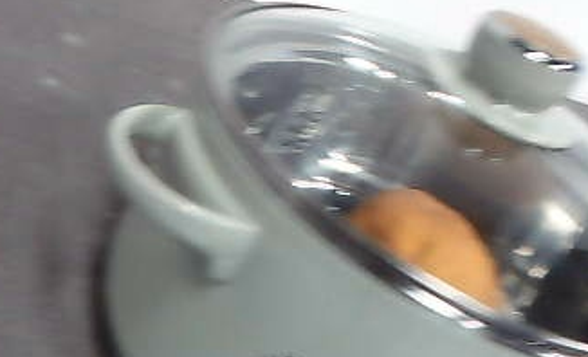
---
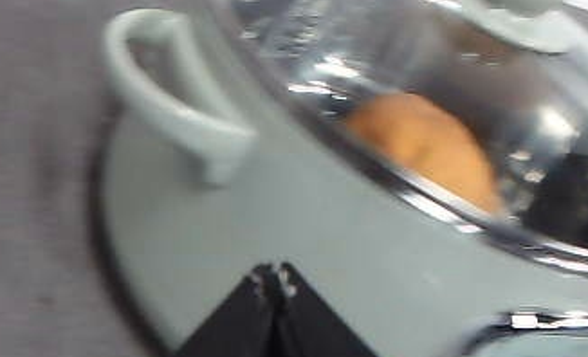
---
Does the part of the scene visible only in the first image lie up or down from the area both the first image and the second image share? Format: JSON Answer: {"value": "up"}
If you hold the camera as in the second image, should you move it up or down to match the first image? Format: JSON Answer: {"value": "up"}
